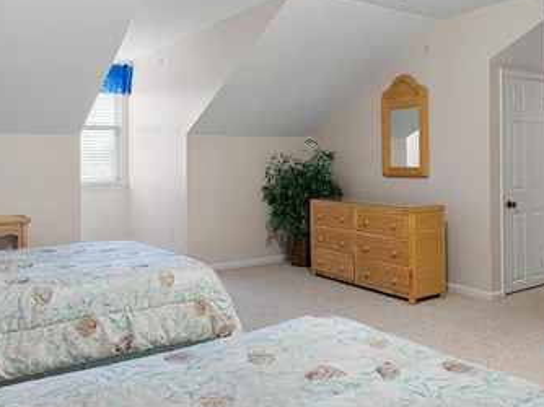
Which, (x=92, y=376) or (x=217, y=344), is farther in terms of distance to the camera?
(x=217, y=344)

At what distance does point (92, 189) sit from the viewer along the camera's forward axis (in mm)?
6544

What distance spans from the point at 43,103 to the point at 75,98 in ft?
0.84

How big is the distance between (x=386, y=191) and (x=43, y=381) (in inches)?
174

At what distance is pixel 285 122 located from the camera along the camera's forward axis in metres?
6.12

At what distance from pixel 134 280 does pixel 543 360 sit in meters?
2.39

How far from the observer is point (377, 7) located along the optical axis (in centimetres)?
463

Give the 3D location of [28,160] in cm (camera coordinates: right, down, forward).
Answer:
(-214, -39, 506)

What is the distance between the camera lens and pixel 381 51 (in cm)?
528

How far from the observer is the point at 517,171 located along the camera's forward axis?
16.1ft

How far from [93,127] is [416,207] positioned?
151 inches

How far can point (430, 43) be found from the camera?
5.08m

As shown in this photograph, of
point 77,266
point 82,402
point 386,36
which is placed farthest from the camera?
point 386,36

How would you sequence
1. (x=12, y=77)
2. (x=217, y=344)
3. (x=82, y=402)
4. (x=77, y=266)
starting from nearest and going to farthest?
(x=82, y=402)
(x=217, y=344)
(x=77, y=266)
(x=12, y=77)

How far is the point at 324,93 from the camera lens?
18.9 ft

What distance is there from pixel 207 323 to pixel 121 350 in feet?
1.57

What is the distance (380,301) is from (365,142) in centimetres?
179

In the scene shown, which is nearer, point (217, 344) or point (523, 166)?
point (217, 344)

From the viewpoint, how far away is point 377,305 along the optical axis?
4.72m

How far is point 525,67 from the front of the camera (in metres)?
4.82

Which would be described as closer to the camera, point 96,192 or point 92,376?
point 92,376

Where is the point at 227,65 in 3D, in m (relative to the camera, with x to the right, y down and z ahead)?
(-0.40, -1.23, 5.07)

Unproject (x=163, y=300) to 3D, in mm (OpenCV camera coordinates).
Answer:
(-565, 500, 3055)
